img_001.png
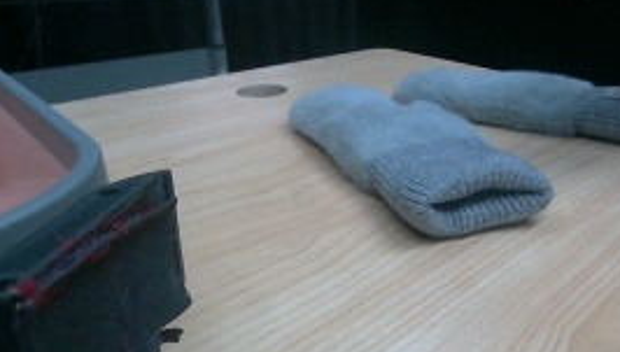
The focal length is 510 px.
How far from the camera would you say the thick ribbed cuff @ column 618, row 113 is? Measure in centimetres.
34.2 cm.
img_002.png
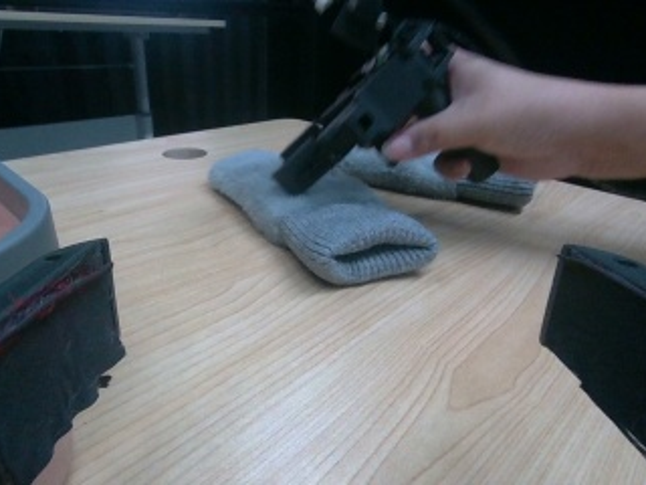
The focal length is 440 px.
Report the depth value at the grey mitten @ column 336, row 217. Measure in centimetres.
26.2 cm.
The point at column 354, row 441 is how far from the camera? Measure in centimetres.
15.9 cm.
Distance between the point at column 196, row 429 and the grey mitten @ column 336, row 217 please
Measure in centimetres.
14.4 cm.
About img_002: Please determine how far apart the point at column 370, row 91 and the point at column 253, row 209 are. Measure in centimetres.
11.2 cm.
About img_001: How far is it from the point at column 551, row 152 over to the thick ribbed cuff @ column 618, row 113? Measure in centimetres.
6.1 cm.
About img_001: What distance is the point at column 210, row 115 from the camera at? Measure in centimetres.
44.7 cm.
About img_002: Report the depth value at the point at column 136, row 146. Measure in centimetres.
50.4 cm.
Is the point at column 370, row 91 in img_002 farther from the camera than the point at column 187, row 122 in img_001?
Nope.
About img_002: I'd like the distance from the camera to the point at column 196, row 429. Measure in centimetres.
15.7 cm.
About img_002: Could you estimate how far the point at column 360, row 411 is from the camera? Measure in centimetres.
17.3 cm.
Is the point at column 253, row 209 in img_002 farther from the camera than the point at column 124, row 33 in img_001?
Nope.
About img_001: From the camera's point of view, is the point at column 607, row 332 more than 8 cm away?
Yep.
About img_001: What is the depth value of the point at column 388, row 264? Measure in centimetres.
23.1 cm.
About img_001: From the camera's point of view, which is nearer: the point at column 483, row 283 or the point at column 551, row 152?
The point at column 483, row 283.
